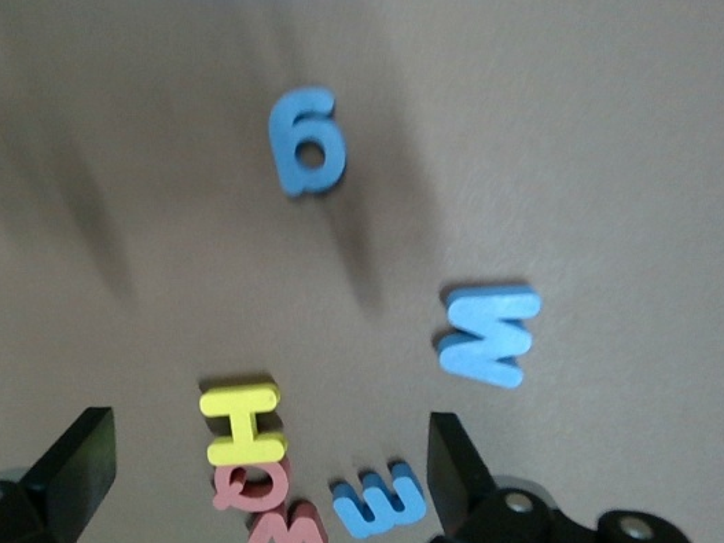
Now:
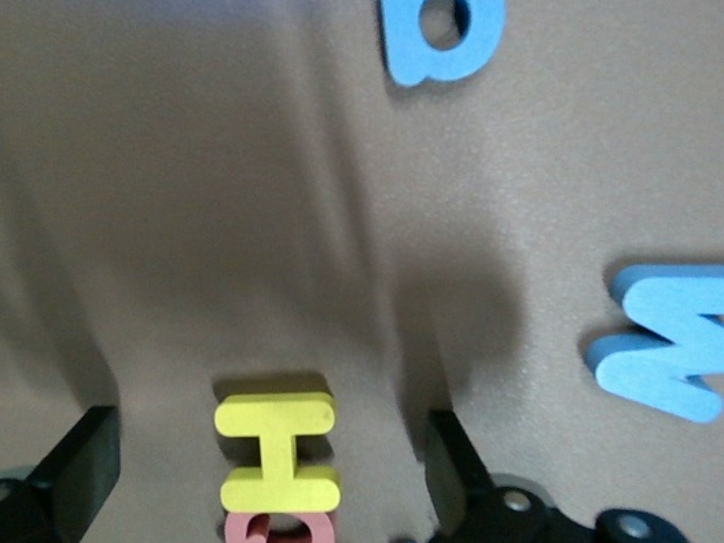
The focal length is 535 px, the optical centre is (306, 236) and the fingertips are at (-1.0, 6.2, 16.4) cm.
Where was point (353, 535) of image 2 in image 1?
[304, 481]
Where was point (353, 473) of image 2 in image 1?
[297, 435]
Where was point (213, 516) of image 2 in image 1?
[204, 469]
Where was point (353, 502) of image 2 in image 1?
[300, 456]
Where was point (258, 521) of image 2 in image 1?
[237, 473]
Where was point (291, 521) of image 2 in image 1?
[260, 473]
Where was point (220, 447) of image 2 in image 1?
[205, 420]
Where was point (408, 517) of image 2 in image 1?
[338, 464]
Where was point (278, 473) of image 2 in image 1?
[243, 438]
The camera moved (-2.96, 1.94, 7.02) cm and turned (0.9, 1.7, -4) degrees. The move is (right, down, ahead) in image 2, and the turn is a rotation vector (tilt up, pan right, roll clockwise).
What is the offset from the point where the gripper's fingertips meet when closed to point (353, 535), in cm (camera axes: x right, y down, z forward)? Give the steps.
In image 1: (304, 481)
Lens distortion: small
Corrected for the turn = (304, 481) rotated by (-0.9, -1.7, 4) degrees = (271, 490)
Parallax in x = 271 - 353 = -82 px
Pixels from centre = 271 - 306 = -35 px
Depth = (focal length · move right - pixels from centre · move ahead) / parallax = (535 · (-2.96) - (-35) · 7.02) / (-82) = (-1583.6 - (-245.7)) / (-82) = -1337.9 / (-82) = 16.3 cm
Right of the camera = (x - centre x) · depth / focal length = (353 - 306) · 16.3 / 535 = 1.4 cm
Down from the camera = (y - centre y) · depth / focal length = (535 - 236) · 16.3 / 535 = 9.1 cm
Offset = (right, down, depth) - fingertips = (1.4, 9.1, 16.3) - (-1.0, 6.2, 16.4) = (2.4, 2.9, -0.1) cm
Between the fingers? no
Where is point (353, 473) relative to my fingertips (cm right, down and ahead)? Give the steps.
In image 1: (297, 435)
Lens distortion: small
Corrected for the turn = (297, 435) rotated by (-0.9, -1.7, 4) degrees = (267, 443)
Parallax in x = 267 - 353 = -86 px
Pixels from centre = 267 - 306 = -39 px
Depth = (focal length · move right - pixels from centre · move ahead) / parallax = (535 · (-2.96) - (-39) · 7.02) / (-86) = (-1583.6 - (-273.78)) / (-86) = -1309.82 / (-86) = 15.2 cm
Right of the camera = (x - centre x) · depth / focal length = (353 - 306) · 15.2 / 535 = 1.3 cm
Down from the camera = (y - centre y) · depth / focal length = (473 - 236) · 15.2 / 535 = 6.7 cm
Offset = (right, down, depth) - fingertips = (1.3, 6.7, 15.2) - (-1.0, 6.2, 16.4) = (2.3, 0.5, -1.2) cm
Between the fingers? maybe
